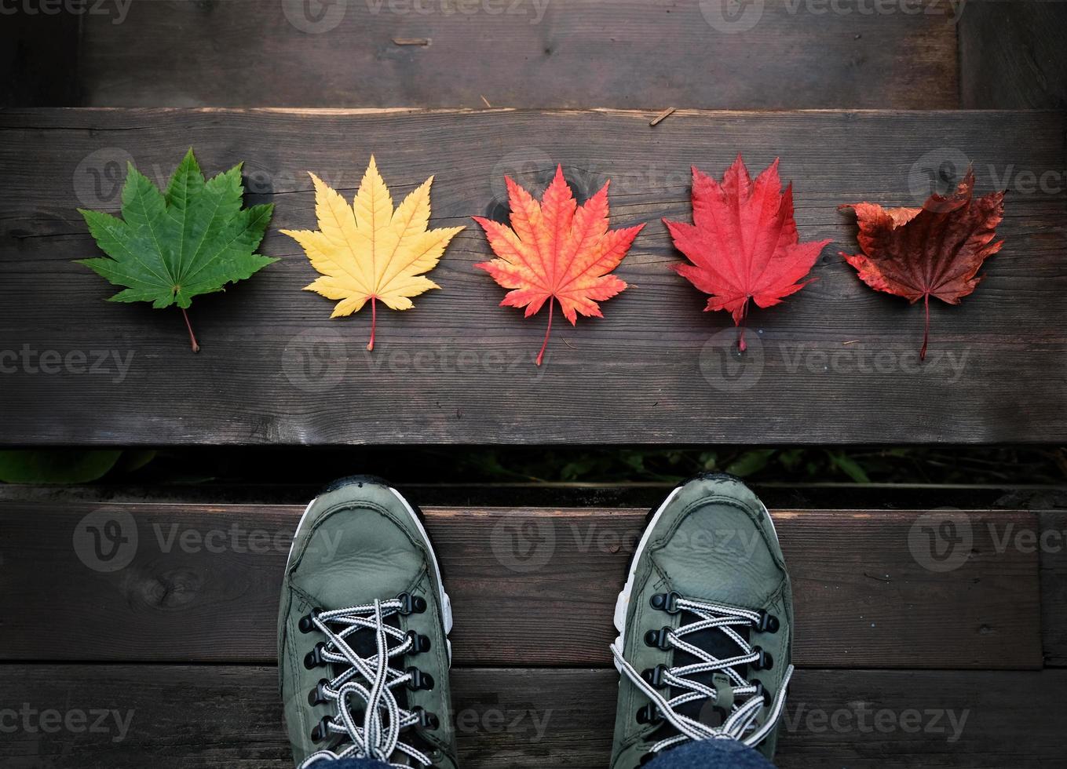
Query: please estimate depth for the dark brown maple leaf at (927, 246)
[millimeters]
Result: About 511 millimeters from the camera.
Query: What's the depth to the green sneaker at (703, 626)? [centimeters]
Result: I'd say 53.0 centimeters.
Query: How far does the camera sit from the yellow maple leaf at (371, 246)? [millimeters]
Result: 506 millimeters or so.
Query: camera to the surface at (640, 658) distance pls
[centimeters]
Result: Somewhere near 53.1 centimeters.
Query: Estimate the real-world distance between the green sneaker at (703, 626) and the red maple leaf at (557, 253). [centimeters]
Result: Close to 25.5 centimeters.
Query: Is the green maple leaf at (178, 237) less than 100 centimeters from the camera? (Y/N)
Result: Y
